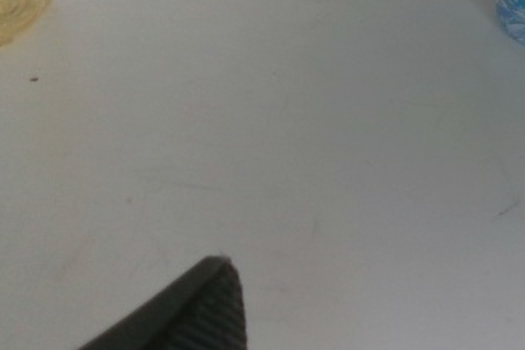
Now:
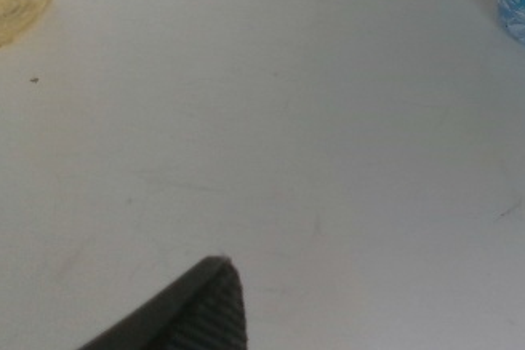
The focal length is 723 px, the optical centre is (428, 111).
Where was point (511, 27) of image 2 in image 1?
[510, 27]
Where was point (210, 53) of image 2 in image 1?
[209, 53]
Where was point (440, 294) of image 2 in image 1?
[439, 293]
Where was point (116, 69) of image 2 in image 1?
[115, 69]
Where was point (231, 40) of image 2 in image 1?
[230, 40]
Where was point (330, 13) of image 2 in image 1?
[329, 13]
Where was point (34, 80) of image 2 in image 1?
[33, 80]
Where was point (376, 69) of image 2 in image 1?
[375, 69]
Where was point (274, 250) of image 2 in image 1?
[273, 249]
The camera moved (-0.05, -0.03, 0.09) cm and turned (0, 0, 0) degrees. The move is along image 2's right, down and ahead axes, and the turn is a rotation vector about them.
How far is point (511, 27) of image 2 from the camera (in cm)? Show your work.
Same point in image 1: (510, 27)
Lens distortion: small
With the camera's turn undone = (510, 27) rotated by (0, 0, 0) degrees = (510, 27)
Disparity in x = 510 − 511 = -1 px, too small to triangulate
Depth ≈ 39.1 cm
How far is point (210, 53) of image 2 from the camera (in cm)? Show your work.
Same point in image 1: (209, 53)
Lens distortion: small
With the camera's turn undone = (209, 53) rotated by (0, 0, 0) degrees = (209, 53)
Disparity in x = 209 − 210 = -1 px, too small to triangulate
Depth ≈ 35.2 cm
